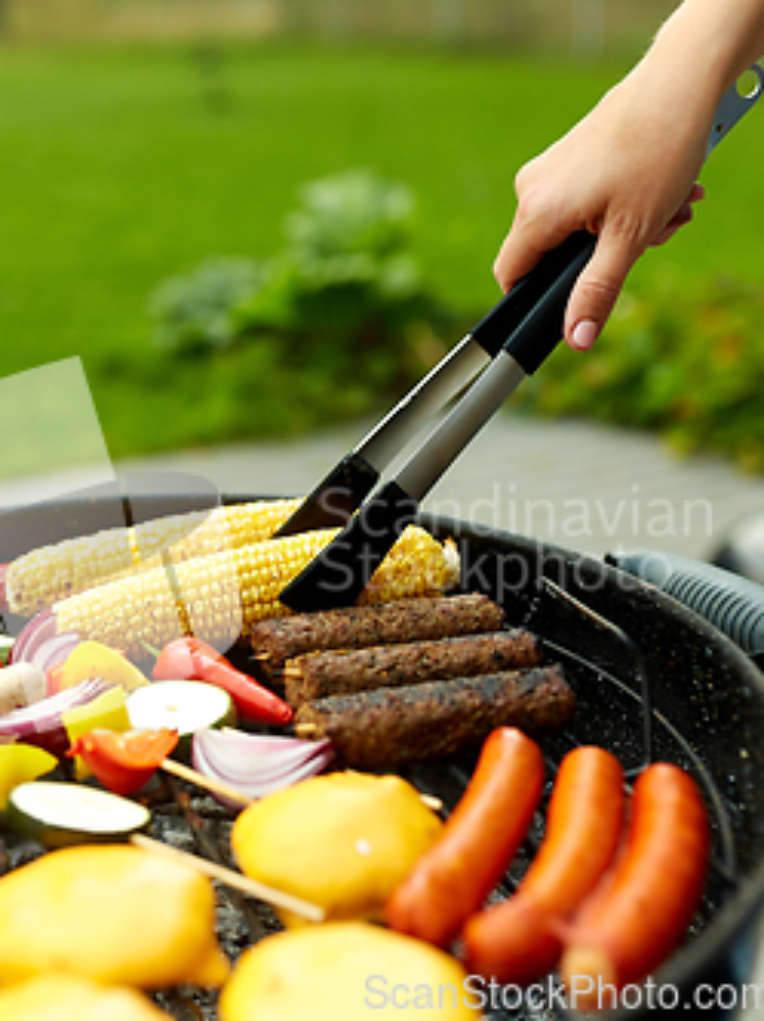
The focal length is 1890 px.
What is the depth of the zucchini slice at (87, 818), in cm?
67.9
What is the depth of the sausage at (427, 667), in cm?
75.5
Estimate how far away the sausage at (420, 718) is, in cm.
72.6
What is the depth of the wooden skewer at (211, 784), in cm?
69.6
